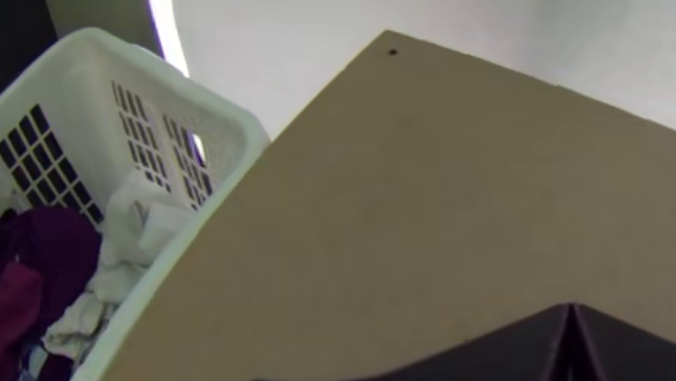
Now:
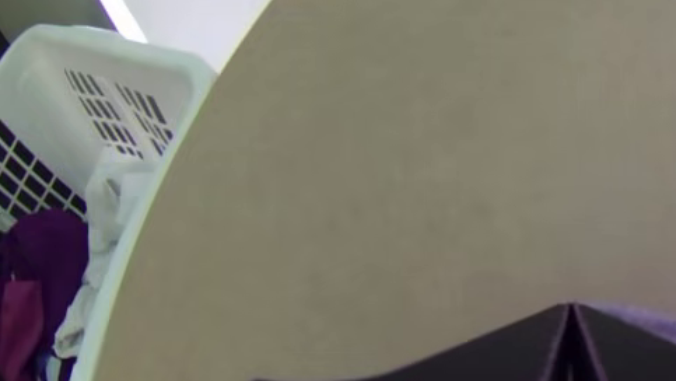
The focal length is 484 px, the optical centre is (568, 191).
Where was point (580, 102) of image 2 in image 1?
[601, 231]
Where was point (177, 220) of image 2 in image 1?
[209, 259]
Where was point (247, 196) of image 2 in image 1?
[282, 256]
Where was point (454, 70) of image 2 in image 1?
[491, 183]
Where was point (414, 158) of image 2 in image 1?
[445, 257]
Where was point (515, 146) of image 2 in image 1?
[538, 261]
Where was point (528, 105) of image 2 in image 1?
[554, 226]
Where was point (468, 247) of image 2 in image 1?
hidden
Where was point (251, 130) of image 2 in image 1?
[295, 197]
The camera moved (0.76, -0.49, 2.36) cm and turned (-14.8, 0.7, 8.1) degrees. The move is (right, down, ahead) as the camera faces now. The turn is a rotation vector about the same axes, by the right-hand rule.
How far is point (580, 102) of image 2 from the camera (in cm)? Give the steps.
Same point in image 1: (601, 231)
Lens distortion: small
Without the rotation = (601, 231) rotated by (14.8, -0.7, -8.1) degrees = (592, 101)
Disparity in x = 592 - 580 = 12 px
Pixels from centre = 592 - 568 = 24 px
Depth = (focal length × move right - pixels from centre × move ahead) / disparity = (484 × 0.76 - 24 × 2.36) / 12 = (367.84 - 56.64) / 12 = 311.2 / 12 = 25.9 cm
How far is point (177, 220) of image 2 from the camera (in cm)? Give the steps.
Same point in image 1: (209, 259)
Lens distortion: too large to triangulate
Depth by eye ≈ 19.2 cm
